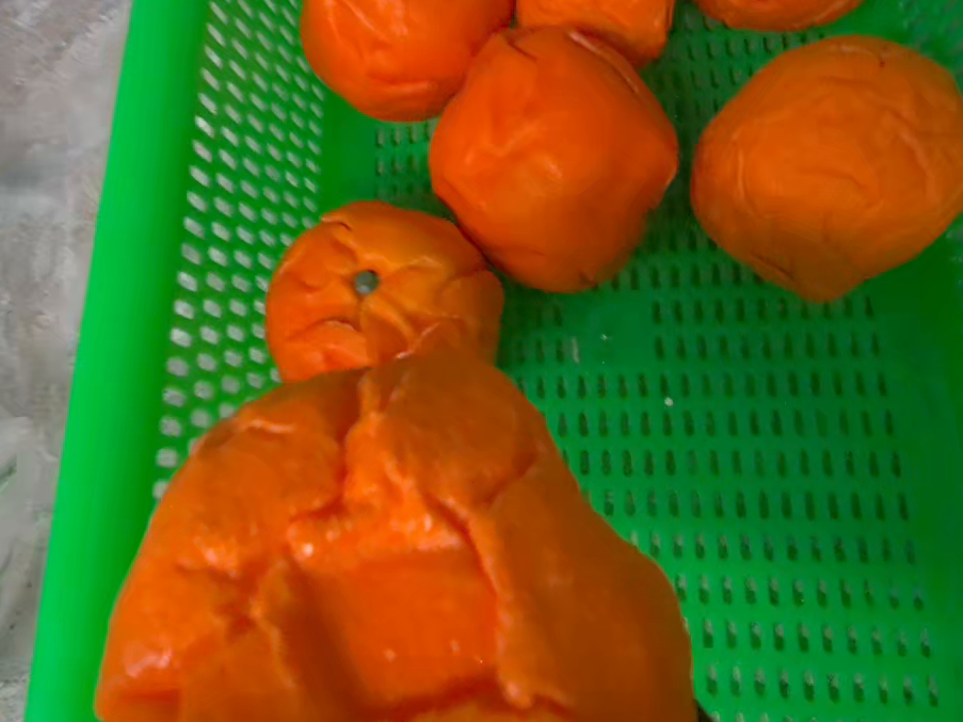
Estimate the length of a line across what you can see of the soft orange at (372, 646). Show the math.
Real size: about 5.8 cm
Edge pixels: (107, 646), (688, 646)
Apparent size = 688 - 107 = 581 px
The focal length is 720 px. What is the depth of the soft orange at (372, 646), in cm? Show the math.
Distance from the camera = focal length * real size / apparent size = 720 * 5.8 / 581 = 7.2 cm
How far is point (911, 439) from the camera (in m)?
0.216
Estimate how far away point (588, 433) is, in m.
0.234
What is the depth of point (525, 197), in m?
0.204
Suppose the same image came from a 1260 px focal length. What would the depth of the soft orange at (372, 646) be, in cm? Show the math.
Distance from the camera = focal length * real size / apparent size = 1260 * 5.8 / 581 = 12.6 cm
